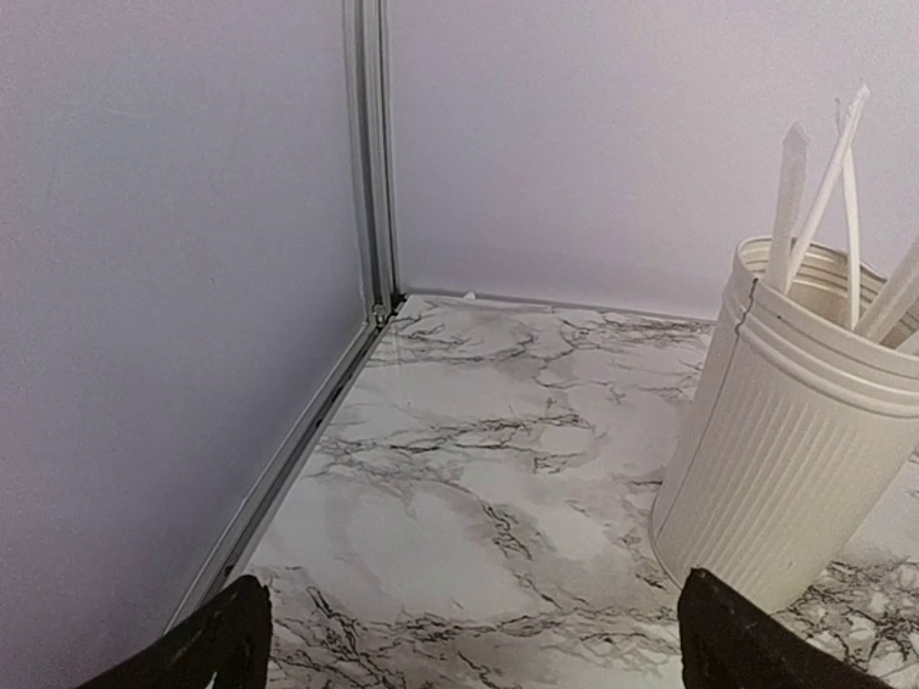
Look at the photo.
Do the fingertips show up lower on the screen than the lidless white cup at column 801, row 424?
Yes.

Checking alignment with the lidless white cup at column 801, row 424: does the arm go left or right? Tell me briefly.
Right, I think.

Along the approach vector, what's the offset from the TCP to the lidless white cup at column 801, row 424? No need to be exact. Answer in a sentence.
It's 5 centimeters.

